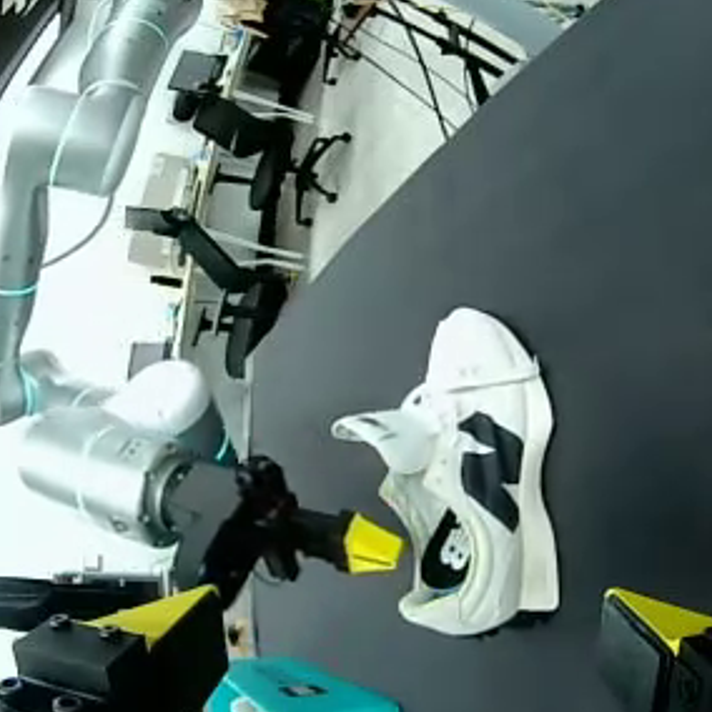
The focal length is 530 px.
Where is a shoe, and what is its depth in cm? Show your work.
Location: (465, 437)
Edges: (426, 376), (517, 612)
Span in the image = sqrt((517 - 426)^2 + (612 - 376)^2) = 253 px
Physical span: about 21.0 cm
Depth = focal length * physical span / span in the image = 530 * 21.0 / 253 = 44.0 cm
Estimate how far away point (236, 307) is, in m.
2.36
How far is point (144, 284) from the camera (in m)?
3.31
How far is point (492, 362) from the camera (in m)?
0.44
